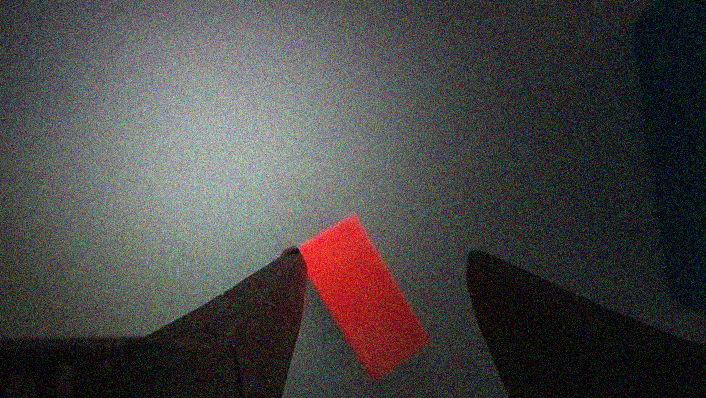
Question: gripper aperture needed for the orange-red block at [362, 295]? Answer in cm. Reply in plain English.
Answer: The orange-red block at [362, 295]: about 2.8 centimeters.

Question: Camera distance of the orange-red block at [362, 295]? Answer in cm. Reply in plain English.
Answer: The depth is 13.8 centimeters.

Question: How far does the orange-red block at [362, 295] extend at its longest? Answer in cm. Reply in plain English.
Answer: Estimated 5.9 centimeters.

